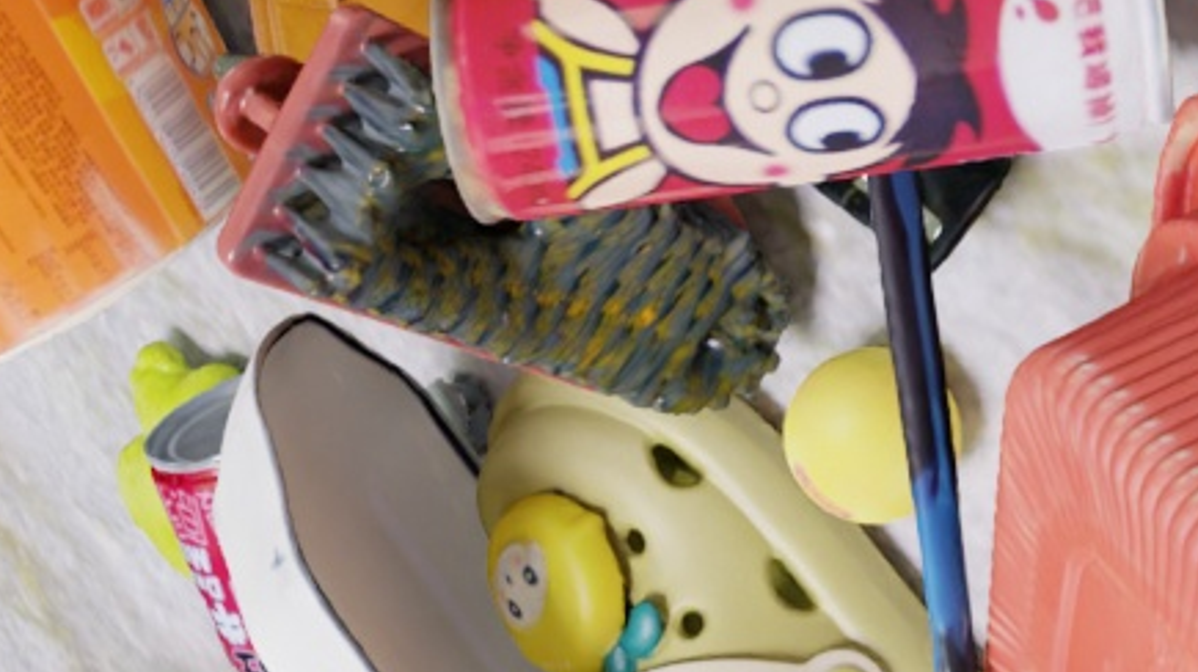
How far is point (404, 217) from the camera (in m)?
0.55
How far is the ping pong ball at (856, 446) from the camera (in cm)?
57.8
